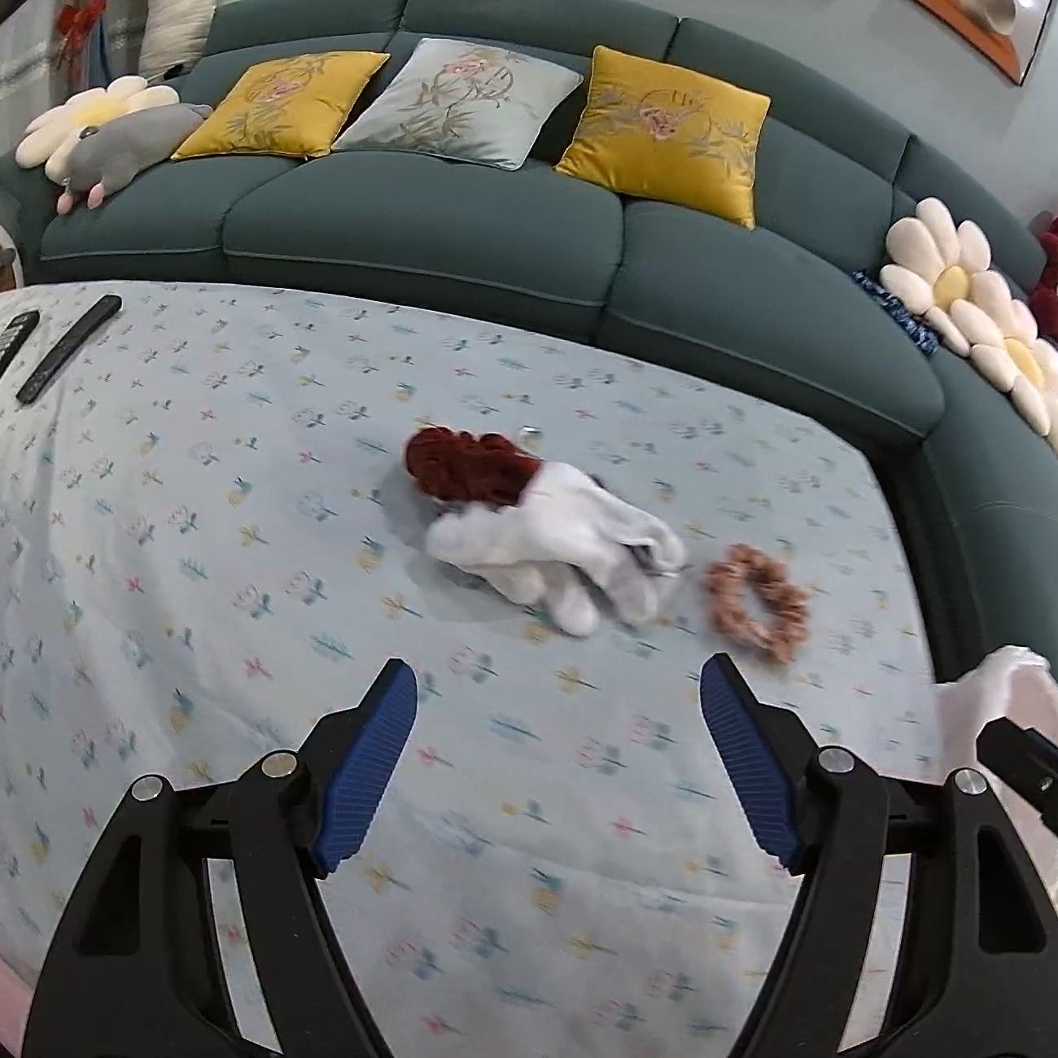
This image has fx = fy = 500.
- Locate a dark red scrunchie and estimate the distance from the camera (millimetres).
= (467, 463), 261 mm
- Camera distance of the floral tablecloth at (187, 570) in millimetres? Leave out the unit.
= 224
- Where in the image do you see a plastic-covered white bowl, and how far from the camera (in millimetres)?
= can't see any plastic-covered white bowl
